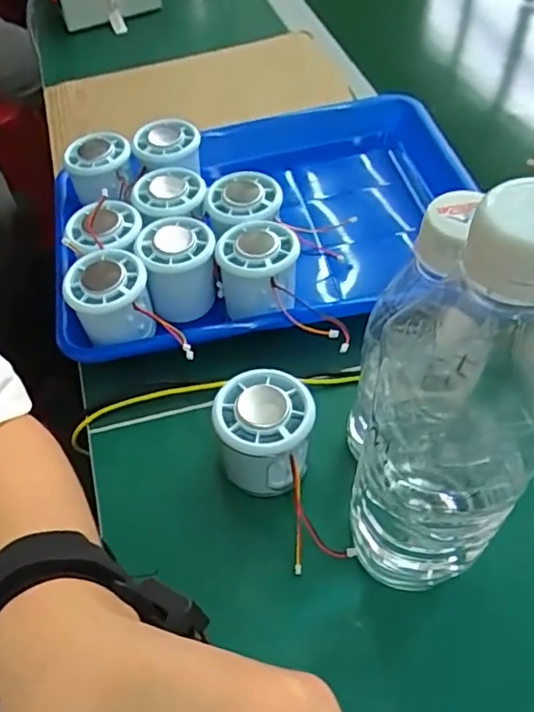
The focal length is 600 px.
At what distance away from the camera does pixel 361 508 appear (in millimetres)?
340

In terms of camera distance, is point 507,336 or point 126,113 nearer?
point 507,336

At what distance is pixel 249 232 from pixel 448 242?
201 mm

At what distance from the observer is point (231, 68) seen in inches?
27.23

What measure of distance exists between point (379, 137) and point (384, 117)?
2.2 cm

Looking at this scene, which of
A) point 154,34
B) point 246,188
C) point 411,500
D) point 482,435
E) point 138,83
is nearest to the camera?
point 482,435

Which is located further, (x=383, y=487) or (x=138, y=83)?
(x=138, y=83)

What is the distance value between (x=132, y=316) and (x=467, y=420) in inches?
8.82

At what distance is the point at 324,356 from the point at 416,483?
0.468 feet

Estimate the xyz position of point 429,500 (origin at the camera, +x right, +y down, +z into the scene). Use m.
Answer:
(0.083, 0.075, 0.314)

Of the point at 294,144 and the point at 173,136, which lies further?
the point at 294,144

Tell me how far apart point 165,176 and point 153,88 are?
0.302 m

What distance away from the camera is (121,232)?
435mm

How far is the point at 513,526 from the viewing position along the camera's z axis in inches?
14.30

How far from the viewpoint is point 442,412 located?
29.1 cm

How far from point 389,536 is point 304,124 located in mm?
394

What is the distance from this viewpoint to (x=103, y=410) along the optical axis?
404 mm

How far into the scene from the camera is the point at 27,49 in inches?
48.51

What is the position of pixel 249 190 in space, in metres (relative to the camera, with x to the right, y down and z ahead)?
(-0.014, -0.118, 0.452)

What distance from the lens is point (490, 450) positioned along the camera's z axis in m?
0.289

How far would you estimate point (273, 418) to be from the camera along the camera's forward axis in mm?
334

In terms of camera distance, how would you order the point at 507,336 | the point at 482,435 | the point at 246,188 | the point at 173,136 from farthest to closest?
the point at 173,136, the point at 246,188, the point at 482,435, the point at 507,336

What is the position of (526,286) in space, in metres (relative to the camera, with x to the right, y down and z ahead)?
(0.071, -0.018, 0.178)
